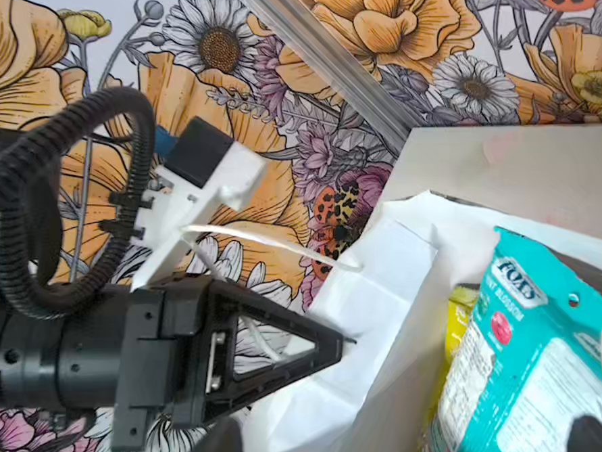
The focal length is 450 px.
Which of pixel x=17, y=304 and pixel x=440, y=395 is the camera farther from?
pixel x=440, y=395
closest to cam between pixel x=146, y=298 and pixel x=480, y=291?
pixel x=146, y=298
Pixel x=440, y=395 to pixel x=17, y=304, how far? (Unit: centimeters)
23.0
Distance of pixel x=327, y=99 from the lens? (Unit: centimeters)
66.7
